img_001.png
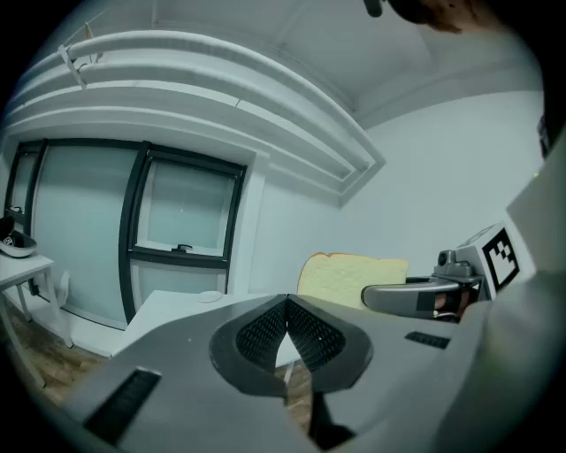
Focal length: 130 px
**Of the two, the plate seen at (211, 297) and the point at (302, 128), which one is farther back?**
the point at (302, 128)

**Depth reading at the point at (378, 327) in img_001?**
about 5.1 centimetres

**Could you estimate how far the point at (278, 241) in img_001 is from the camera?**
about 103.7 centimetres

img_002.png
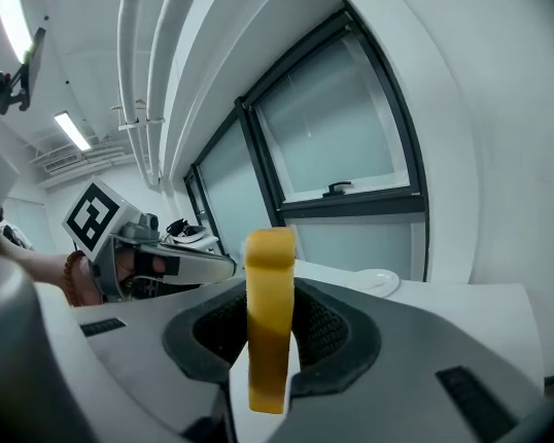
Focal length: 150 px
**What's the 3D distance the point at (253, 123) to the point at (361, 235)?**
about 96.5 centimetres

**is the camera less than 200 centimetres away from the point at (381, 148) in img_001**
yes

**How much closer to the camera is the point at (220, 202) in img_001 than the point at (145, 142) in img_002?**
157.9 centimetres

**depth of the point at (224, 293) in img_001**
about 110.5 centimetres

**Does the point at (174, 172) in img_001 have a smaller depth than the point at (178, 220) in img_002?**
yes

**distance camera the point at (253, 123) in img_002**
about 91.6 centimetres

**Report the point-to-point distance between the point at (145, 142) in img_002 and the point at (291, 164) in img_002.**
about 385.7 centimetres

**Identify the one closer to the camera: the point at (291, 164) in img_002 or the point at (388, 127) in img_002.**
the point at (388, 127) in img_002

